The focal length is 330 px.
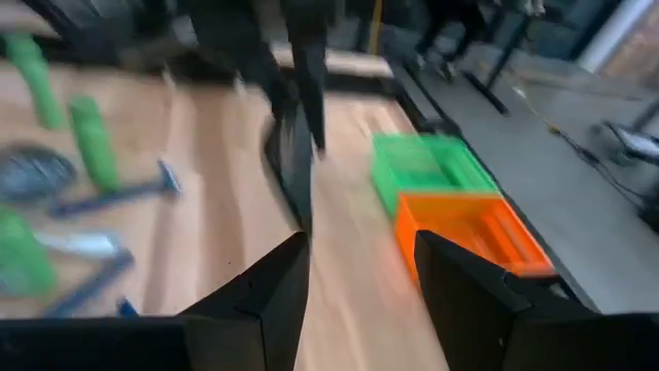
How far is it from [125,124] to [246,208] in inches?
8.22

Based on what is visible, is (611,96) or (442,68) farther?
(611,96)

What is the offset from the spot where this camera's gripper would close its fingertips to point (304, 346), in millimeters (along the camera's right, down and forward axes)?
(-39, 124, 184)

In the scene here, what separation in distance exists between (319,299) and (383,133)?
0.340 meters

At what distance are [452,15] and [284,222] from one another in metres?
3.100

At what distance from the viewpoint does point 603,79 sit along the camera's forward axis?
4402mm

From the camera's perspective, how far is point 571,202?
2.223 m

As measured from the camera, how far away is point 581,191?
2350mm

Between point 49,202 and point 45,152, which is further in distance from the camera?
point 45,152

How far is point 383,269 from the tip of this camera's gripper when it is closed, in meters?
0.281

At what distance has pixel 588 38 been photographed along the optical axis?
13.508 ft

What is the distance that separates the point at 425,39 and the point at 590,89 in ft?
8.174

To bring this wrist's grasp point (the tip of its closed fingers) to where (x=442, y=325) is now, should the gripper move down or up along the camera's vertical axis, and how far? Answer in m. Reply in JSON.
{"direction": "down", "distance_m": 0.018}

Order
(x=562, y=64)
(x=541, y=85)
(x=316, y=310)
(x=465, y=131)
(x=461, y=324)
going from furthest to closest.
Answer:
1. (x=562, y=64)
2. (x=541, y=85)
3. (x=465, y=131)
4. (x=316, y=310)
5. (x=461, y=324)

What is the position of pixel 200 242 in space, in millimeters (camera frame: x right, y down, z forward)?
(-139, 59, 340)

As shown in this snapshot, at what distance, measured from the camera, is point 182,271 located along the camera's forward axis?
31.3 centimetres

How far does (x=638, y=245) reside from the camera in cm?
206.0

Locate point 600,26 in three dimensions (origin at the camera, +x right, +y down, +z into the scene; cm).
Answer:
(322.4, -193.3, 401.4)

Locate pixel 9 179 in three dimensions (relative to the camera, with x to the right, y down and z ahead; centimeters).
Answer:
(-31.6, -0.5, 31.9)

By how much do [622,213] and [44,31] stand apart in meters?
3.031

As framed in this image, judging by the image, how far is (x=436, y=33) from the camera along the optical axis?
9.837ft

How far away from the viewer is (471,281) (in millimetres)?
71

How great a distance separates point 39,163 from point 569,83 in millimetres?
4977

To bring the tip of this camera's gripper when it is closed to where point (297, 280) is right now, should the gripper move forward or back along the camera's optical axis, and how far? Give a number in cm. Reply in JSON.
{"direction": "back", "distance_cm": 2.6}

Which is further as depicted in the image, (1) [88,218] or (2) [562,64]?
(2) [562,64]

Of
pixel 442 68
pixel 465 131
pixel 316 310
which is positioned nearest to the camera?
pixel 316 310

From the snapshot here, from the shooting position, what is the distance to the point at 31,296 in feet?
0.871
